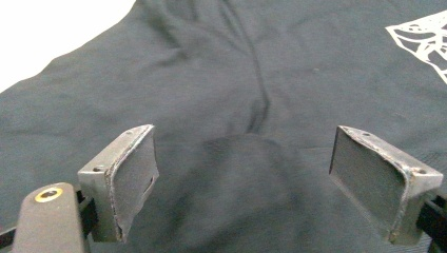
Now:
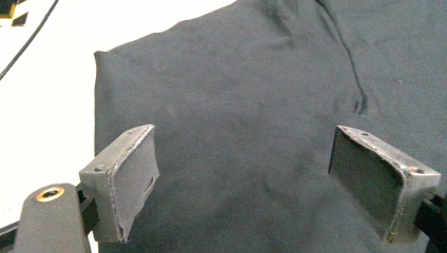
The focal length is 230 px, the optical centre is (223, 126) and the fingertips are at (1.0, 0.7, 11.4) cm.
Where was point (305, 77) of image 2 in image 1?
[199, 92]
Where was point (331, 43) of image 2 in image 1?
[232, 43]
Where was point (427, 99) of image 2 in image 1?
[351, 84]
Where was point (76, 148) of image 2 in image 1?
out of view
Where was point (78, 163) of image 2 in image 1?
out of view
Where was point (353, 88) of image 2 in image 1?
[255, 93]
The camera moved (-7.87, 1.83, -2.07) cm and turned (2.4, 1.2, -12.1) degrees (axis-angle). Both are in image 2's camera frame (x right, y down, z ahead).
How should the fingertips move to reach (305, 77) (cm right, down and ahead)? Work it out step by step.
Same point in image 1: (199, 92)
Lens distortion: small
With the camera's turn undone = (199, 92) rotated by (-2.4, -1.2, 12.1) degrees = (201, 97)
Parallax in x = 201 - 305 = -104 px
Pixels from centre = 201 - 223 = -22 px
Depth = (focal length * move right - pixels from centre * move ahead) / parallax = (230 * (-7.87) - (-22) * (-2.07)) / (-104) = (-1810.1 - 45.54) / (-104) = -1855.64 / (-104) = 17.8 cm
Right of the camera = (x - centre x) * depth / focal length = (305 - 223) * 17.8 / 230 = 6.3 cm
Down from the camera = (y - centre y) * depth / focal length = (77 - 126) * 17.8 / 230 = -3.8 cm
From the fingertips = (right, down, depth) - fingertips = (6.3, -3.8, 17.8) - (1.0, 0.7, 11.4) = (5.3, -4.5, 6.4) cm
Between the fingers? no
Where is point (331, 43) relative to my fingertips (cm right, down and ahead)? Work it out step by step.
Same point in image 1: (232, 43)
Lens distortion: small
With the camera's turn undone = (232, 43) rotated by (-2.4, -1.2, 12.1) degrees = (243, 57)
Parallax in x = 243 - 331 = -88 px
Pixels from centre = 243 - 223 = 20 px
Depth = (focal length * move right - pixels from centre * move ahead) / parallax = (230 * (-7.87) - 20 * (-2.07)) / (-88) = (-1810.1 - (-41.4)) / (-88) = -1768.7 / (-88) = 20.1 cm
Right of the camera = (x - centre x) * depth / focal length = (331 - 223) * 20.1 / 230 = 9.4 cm
Down from the camera = (y - centre y) * depth / focal length = (43 - 126) * 20.1 / 230 = -7.3 cm
From the fingertips = (right, down, depth) - fingertips = (9.4, -7.3, 20.1) - (1.0, 0.7, 11.4) = (8.4, -8.0, 8.7) cm
Between the fingers? no
